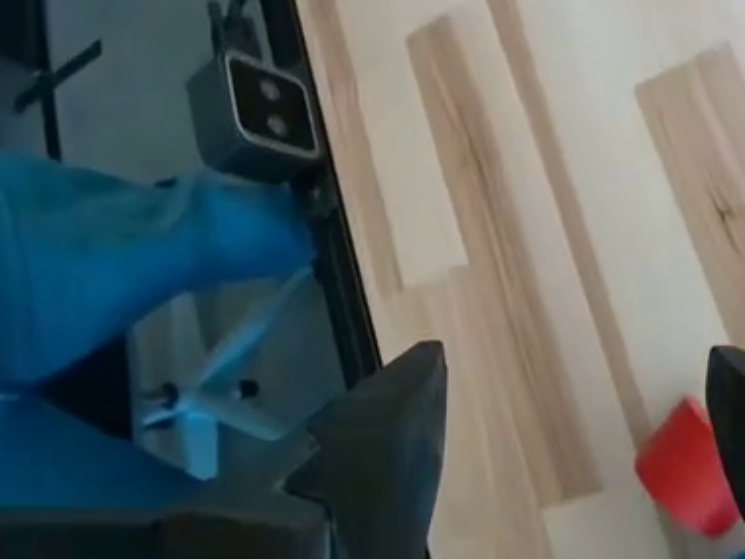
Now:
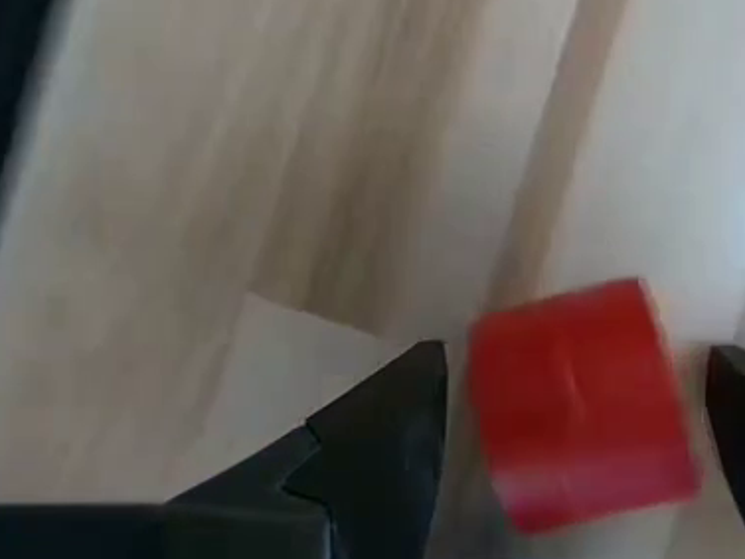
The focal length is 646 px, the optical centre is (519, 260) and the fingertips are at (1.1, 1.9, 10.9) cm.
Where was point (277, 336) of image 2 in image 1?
[563, 520]
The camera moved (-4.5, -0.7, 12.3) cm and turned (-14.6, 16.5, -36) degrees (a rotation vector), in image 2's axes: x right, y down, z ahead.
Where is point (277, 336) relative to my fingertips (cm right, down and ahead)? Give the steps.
In image 1: (563, 520)
Lens distortion: small
With the camera's turn undone = (563, 520) rotated by (14.6, -16.5, 36) degrees = (277, 280)
Shift in y = 280 − 336 = -56 px
Pixels from centre = 280 − 260 = 20 px
Depth = (focal length × move down − pixels from centre × move ahead) ÷ shift = (646 × (-0.7) − 20 × 12.3) ÷ (-56) = (-452.2 − 246) ÷ (-56) = -698.2 ÷ (-56) = 12.5 cm
Right of the camera = (x − centre x) × depth ÷ focal length = (277 − 519) × 12.5 ÷ 646 = -4.7 cm
Down from the camera = (y − centre y) × depth ÷ focal length = (336 − 260) × 12.5 ÷ 646 = 1.5 cm
Offset = (right, down, depth) − fingertips = (-4.7, 1.5, 12.5) − (1.1, 1.9, 10.9) = (-5.8, -0.4, 1.6) cm
Between the fingers? no
